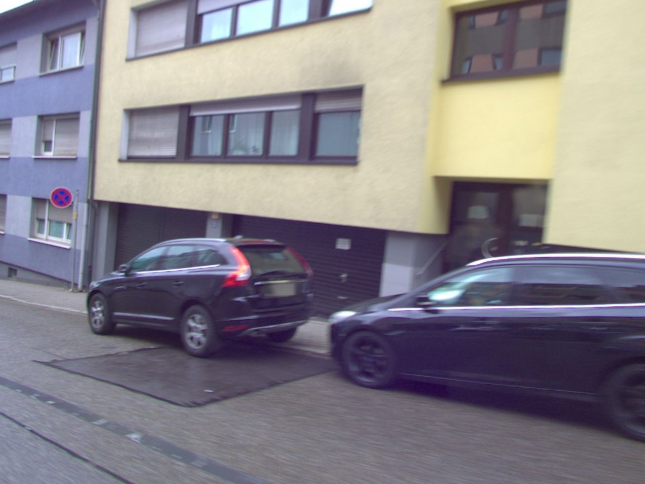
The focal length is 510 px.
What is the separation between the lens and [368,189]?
9154 millimetres

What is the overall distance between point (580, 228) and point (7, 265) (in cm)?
1936

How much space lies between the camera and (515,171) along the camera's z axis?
26.1 ft

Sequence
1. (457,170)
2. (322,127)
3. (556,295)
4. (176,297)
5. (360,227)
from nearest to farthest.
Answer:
(556,295) → (176,297) → (457,170) → (360,227) → (322,127)

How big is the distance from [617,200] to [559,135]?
133cm

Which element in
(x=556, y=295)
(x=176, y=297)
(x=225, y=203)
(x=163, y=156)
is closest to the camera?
(x=556, y=295)

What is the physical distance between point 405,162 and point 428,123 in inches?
28.7

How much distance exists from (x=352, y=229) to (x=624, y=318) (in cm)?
617

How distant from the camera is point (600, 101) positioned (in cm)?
691

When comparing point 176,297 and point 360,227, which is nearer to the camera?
point 176,297

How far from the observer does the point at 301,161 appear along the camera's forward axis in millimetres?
10128

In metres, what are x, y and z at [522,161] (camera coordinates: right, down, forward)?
(3.10, -1.22, 7.88)

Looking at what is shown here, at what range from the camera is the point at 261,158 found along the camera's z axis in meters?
11.1

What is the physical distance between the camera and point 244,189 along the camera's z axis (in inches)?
435

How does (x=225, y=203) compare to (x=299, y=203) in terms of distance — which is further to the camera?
(x=225, y=203)

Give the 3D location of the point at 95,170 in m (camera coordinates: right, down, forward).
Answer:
(-6.73, -2.06, 14.85)

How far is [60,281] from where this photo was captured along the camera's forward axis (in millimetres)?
16441

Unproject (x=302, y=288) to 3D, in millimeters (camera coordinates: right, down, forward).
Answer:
(-293, 656, 7297)

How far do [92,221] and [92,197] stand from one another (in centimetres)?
69

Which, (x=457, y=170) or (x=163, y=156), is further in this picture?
(x=163, y=156)

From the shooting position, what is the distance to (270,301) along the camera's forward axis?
697cm

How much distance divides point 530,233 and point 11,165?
18216 millimetres

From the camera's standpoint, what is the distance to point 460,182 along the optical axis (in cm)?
963
